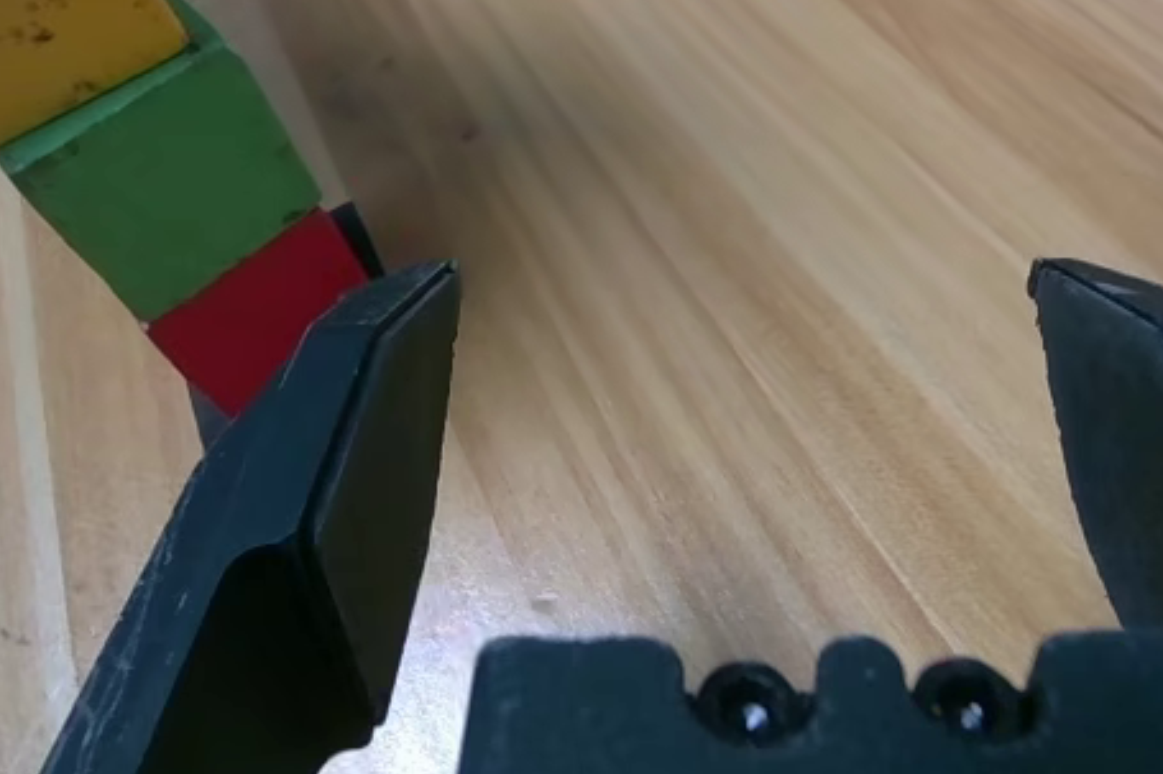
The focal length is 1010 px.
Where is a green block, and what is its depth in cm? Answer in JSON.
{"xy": [169, 180], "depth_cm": 16.9}
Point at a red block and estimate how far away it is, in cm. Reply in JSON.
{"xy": [231, 335], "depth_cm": 19.5}
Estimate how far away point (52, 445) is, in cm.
21.7
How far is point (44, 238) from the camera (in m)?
0.260
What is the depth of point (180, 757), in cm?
6.7
